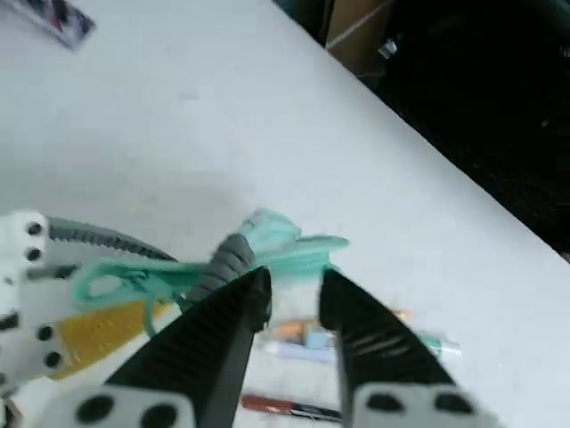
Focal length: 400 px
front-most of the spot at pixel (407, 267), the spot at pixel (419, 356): spot at pixel (419, 356)
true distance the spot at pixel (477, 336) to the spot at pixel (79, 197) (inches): 16.7
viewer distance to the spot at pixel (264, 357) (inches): 14.5
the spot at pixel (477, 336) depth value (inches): 16.8
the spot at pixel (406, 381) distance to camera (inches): 3.3
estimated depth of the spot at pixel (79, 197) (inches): 15.1
